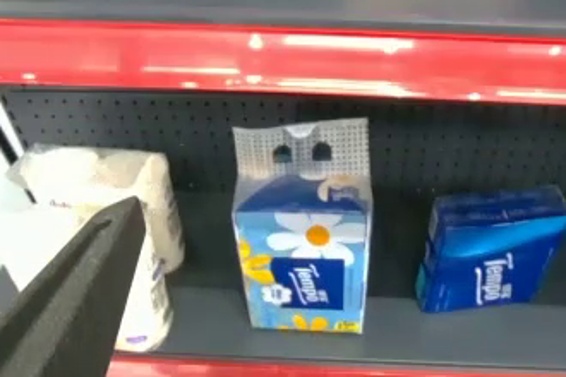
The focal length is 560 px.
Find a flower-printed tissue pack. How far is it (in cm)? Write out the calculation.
Position in the image: (302, 209)
Opposite edges: (234, 225), (371, 225)
Apparent span = 371 - 234 = 137 px
Physical span ≈ 13.5 cm
Distance = focal length * physical span / apparent span = 560 * 13.5 / 137 = 55.2 cm
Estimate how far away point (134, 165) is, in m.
0.648
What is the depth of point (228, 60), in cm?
36.1
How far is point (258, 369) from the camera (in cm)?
65.5
